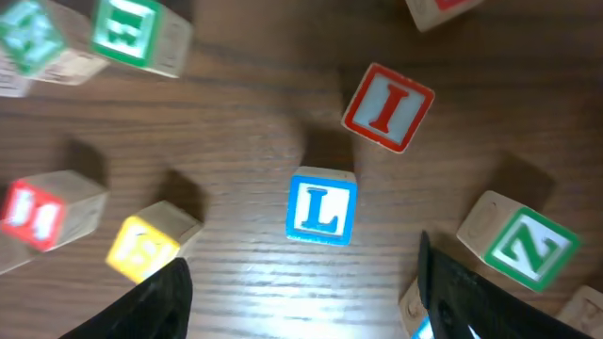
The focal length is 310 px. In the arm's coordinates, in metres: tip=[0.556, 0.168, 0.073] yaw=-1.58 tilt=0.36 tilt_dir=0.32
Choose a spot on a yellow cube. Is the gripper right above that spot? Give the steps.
Yellow cube: pixel (157, 234)
Where the gripper would land: (310, 235)
Gap right in the picture ~ -0.076 m
Gap up in the picture ~ -0.004 m
Picture right, in the arm's axes = (cos(yaw), sin(yaw)) = (cos(-1.58), sin(-1.58)) = (-0.009, -1.000)
Picture up, in the arm's axes = (-sin(yaw), cos(yaw)) = (1.000, -0.009)
Move = gap right * picture right + gap up * picture up = -0.076 * (-0.009, -1.000) + (-0.004) * (1.000, -0.009) = (-0.003, 0.076) m
Goal = tip + move = (0.556, 0.168) + (-0.003, 0.076) = (0.553, 0.244) m
Distance to move = sqrt((-0.003)**2 + 0.076**2) = 0.076 m
Lined up (within 0.02 m)? 0.076 >= 0.02, so no
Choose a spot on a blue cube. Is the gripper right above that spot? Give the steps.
Blue cube: pixel (323, 194)
Where the gripper would land: (310, 235)
Gap right in the picture ~ 0.006 m
Gap up in the picture ~ 0.019 m
Picture right, in the arm's axes = (cos(yaw), sin(yaw)) = (cos(-1.58), sin(-1.58)) = (-0.009, -1.000)
Picture up, in the arm's axes = (-sin(yaw), cos(yaw)) = (1.000, -0.009)
Move = gap right * picture right + gap up * picture up = 0.006 * (-0.009, -1.000) + 0.019 * (1.000, -0.009) = (0.019, -0.006) m
Goal = tip + move = (0.556, 0.168) + (0.019, -0.006) = (0.575, 0.162) m
Distance to move = sqrt(0.019**2 + (-0.006)**2) = 0.01992 m
Lined up (within 0.02 m)? 0.01992 < 0.02, so yes
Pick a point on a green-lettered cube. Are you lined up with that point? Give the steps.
Green-lettered cube: pixel (143, 34)
Where the gripper would land: (310, 235)
Gap right in the picture ~ -0.076 m
Gap up in the picture ~ 0.090 m
Picture right, in the arm's axes = (cos(yaw), sin(yaw)) = (cos(-1.58), sin(-1.58)) = (-0.009, -1.000)
Picture up, in the arm's axes = (-sin(yaw), cos(yaw)) = (1.000, -0.009)
Move = gap right * picture right + gap up * picture up = -0.076 * (-0.009, -1.000) + 0.090 * (1.000, -0.009) = (0.091, 0.075) m
Goal = tip + move = (0.556, 0.168) + (0.091, 0.075) = (0.647, 0.243) m
Distance to move = sqrt(0.091**2 + 0.075**2) = 0.118 m
Lined up (within 0.02 m)? 0.118 >= 0.02, so no
